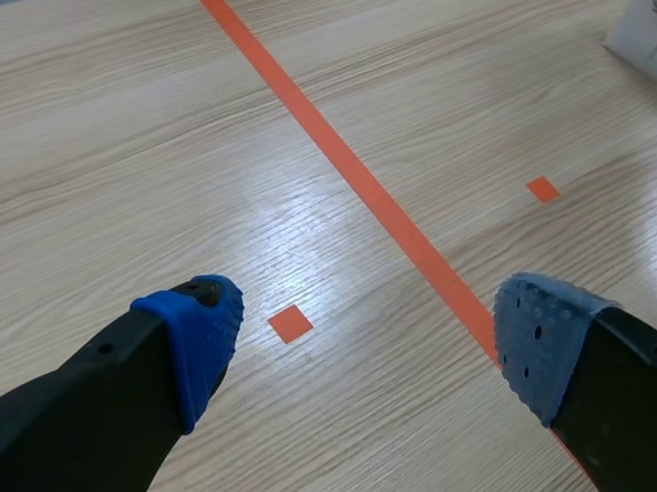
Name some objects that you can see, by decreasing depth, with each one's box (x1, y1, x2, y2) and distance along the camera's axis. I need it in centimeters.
orange square sticker: [526, 176, 561, 203], 36.3 cm
orange square sticker: [269, 304, 312, 344], 30.6 cm

